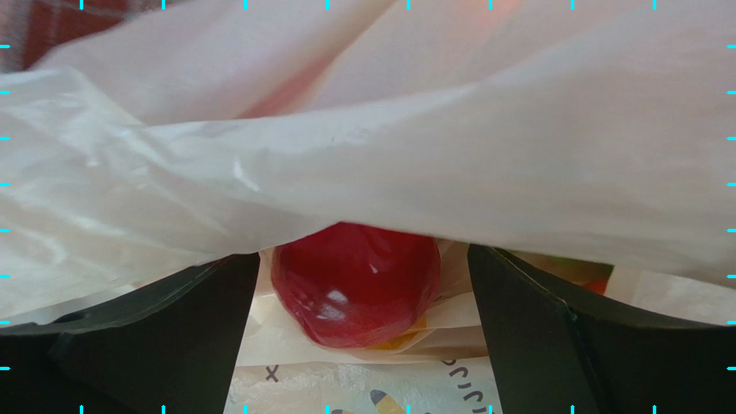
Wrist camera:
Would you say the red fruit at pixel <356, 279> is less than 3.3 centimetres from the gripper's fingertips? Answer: yes
